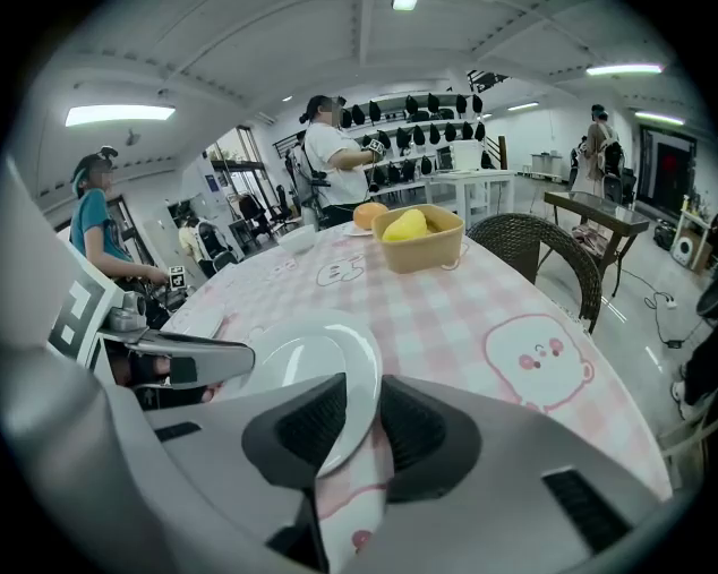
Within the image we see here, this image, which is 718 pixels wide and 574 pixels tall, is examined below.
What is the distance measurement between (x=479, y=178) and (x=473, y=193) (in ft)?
6.054

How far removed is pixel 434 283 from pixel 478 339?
8.2 centimetres

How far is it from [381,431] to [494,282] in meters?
0.170

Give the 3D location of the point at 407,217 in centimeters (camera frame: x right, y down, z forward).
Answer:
(7.0, -10.1, 23.5)

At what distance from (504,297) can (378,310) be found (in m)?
0.124

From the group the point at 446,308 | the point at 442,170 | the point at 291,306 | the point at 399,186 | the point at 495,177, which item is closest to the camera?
the point at 446,308

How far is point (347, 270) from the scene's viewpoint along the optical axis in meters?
0.269

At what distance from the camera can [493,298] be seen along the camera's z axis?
13.5 cm

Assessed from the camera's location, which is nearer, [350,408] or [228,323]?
[350,408]

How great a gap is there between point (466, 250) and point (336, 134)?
120.9cm

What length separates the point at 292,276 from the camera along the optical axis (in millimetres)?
319

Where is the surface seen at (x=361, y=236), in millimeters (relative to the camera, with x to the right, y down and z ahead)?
(6, -117, 384)

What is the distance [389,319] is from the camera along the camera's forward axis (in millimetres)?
157

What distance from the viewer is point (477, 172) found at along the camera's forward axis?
101.1 cm

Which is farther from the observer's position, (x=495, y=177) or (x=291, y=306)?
(x=495, y=177)

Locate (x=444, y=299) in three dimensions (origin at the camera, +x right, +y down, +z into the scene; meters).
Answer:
(0.084, 0.012, 0.156)

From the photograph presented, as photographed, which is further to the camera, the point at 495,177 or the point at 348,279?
the point at 495,177

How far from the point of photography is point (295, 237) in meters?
0.380

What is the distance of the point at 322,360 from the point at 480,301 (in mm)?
153

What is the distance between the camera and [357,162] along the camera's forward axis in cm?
100.0

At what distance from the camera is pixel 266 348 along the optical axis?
0.535 ft

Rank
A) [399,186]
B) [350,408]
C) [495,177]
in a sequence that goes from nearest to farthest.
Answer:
[350,408], [495,177], [399,186]

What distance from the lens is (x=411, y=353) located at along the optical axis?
0.120 metres
